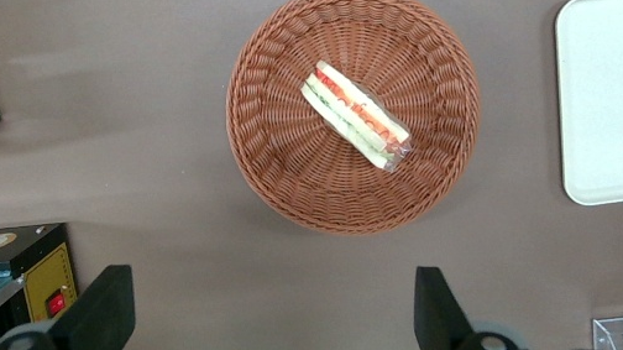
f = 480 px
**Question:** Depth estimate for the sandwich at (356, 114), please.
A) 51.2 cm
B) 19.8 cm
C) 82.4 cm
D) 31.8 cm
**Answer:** A

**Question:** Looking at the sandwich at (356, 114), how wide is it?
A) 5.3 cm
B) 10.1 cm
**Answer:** A

